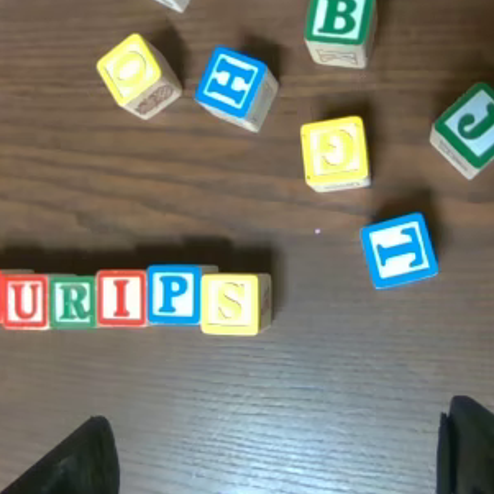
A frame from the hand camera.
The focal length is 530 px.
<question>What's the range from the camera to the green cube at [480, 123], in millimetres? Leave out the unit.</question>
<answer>241</answer>
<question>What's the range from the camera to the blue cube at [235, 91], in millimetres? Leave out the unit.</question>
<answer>269</answer>
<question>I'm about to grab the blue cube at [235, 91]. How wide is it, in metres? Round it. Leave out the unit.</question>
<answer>0.04</answer>
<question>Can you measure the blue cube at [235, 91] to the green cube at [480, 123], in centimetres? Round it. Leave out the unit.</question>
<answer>12</answer>
